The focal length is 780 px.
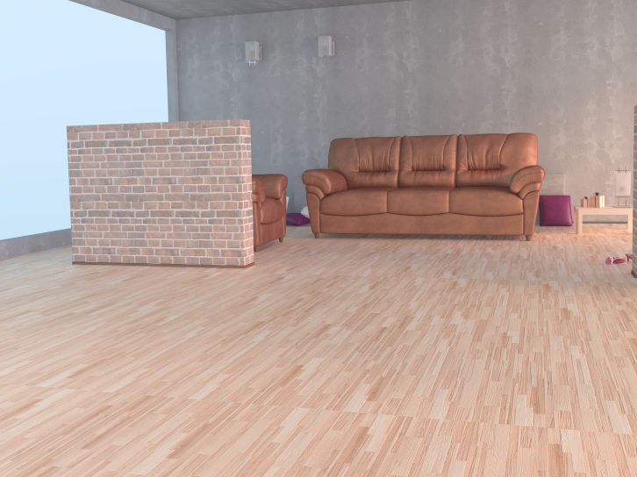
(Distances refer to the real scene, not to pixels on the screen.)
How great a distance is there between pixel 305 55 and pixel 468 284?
501cm

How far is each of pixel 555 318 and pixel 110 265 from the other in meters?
3.41

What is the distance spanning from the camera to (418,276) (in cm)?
504

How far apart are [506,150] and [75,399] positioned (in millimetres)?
5737

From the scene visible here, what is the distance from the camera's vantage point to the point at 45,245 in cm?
691

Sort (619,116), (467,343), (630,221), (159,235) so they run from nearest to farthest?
(467,343), (159,235), (630,221), (619,116)

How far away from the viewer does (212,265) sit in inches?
221

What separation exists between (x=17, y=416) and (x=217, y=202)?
10.6ft

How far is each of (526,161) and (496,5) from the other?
6.51 ft

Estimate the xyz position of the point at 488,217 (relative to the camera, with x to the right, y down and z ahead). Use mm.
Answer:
(1496, -184, 6932)

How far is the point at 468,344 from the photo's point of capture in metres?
3.28

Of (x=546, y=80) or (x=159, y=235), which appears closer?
(x=159, y=235)

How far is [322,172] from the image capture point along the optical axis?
289 inches

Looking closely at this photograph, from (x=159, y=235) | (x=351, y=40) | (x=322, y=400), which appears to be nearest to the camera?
(x=322, y=400)

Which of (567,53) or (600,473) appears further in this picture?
(567,53)

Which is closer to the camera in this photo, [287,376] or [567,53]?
[287,376]

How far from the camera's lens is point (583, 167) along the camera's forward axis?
8.32m

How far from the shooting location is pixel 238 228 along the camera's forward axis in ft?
18.1

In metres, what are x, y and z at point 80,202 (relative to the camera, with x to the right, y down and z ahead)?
(-1.81, -0.27, 5.84)

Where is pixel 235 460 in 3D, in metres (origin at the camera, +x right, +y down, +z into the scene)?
(-0.22, 0.59, 2.07)

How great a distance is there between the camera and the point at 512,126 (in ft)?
27.8

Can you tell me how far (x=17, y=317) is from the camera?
3.94 meters

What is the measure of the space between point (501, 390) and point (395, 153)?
5.34 metres
